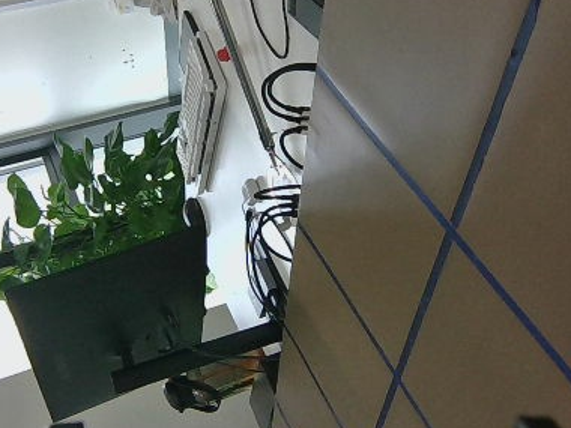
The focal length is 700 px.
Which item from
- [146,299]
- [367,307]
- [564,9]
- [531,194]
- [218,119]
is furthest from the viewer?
[218,119]

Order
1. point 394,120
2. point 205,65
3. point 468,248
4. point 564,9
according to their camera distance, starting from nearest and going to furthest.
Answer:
point 564,9 < point 468,248 < point 394,120 < point 205,65

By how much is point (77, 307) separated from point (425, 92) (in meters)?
0.73

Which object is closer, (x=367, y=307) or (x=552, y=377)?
(x=552, y=377)

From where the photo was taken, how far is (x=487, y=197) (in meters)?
0.53

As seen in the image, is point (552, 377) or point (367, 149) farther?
point (367, 149)

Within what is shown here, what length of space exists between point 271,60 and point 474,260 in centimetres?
54.8

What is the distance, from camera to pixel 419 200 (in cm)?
61.3

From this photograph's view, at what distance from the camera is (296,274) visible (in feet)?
3.16

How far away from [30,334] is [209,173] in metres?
0.57

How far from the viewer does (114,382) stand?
120.8cm

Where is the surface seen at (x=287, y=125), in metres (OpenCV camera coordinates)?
(0.003, -0.124, 0.978)

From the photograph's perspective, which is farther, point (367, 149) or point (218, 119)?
point (218, 119)

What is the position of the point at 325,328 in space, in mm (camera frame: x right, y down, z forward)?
(51, 148, 918)

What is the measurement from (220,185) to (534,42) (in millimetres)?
1077

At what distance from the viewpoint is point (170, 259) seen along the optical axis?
1116 mm

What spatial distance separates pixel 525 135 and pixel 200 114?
940 millimetres

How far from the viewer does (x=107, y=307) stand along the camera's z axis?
3.690ft

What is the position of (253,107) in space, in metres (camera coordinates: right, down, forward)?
(-0.050, -0.164, 1.066)

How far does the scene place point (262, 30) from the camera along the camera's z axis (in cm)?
101.3

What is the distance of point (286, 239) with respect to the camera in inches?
46.65

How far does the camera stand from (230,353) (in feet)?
4.14

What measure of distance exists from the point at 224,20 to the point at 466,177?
2.114 ft
